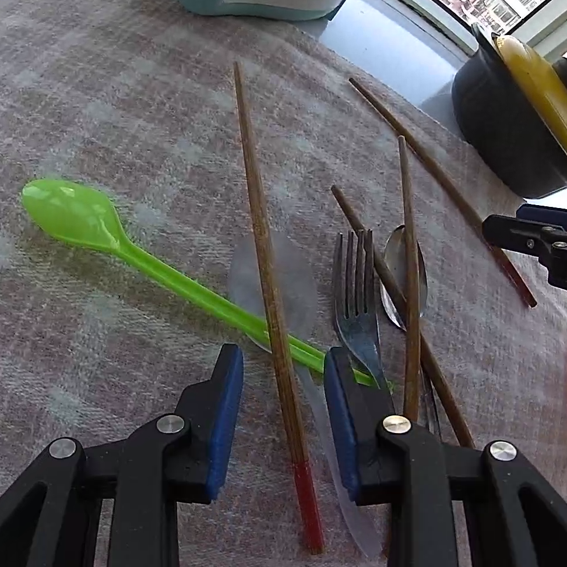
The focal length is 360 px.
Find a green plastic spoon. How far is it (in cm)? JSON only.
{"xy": [76, 214], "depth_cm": 10.7}
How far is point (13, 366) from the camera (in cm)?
9.6
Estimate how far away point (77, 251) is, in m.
0.119
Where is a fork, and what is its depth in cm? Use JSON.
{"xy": [352, 280], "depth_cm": 16.0}
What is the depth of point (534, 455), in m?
0.193
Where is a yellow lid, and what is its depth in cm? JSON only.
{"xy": [536, 77], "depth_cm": 19.9}
